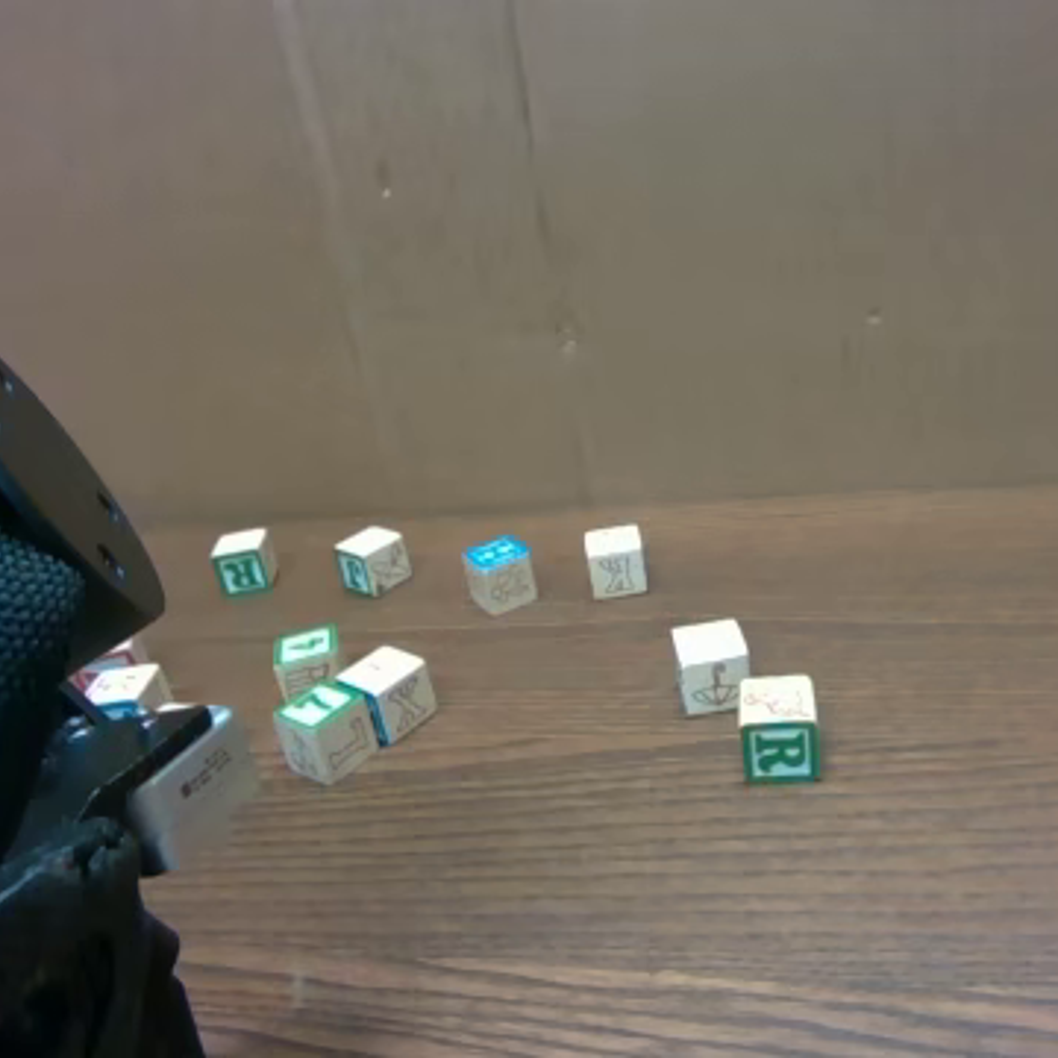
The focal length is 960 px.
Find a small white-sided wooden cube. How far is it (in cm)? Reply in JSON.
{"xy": [712, 648], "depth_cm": 41.9}
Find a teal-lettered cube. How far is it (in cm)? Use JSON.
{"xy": [777, 695], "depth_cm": 38.1}
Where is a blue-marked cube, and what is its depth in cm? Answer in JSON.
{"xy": [504, 586], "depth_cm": 53.4}
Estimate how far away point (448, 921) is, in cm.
33.7
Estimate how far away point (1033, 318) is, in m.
0.563
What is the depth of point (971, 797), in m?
0.357
